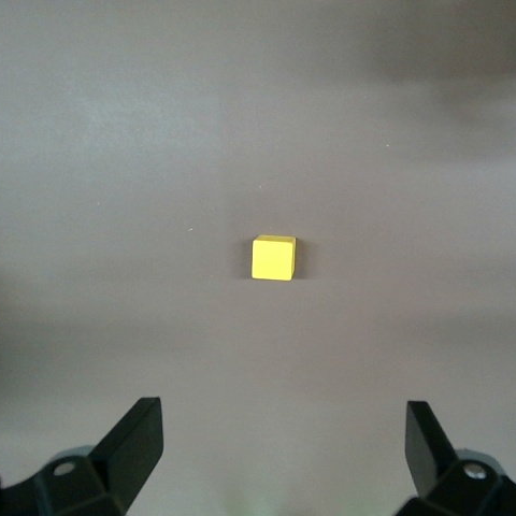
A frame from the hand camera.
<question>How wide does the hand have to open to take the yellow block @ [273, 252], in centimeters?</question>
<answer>Best guess: 5.1 cm.</answer>
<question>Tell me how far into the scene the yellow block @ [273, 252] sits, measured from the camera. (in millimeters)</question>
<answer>Depth: 515 mm.</answer>
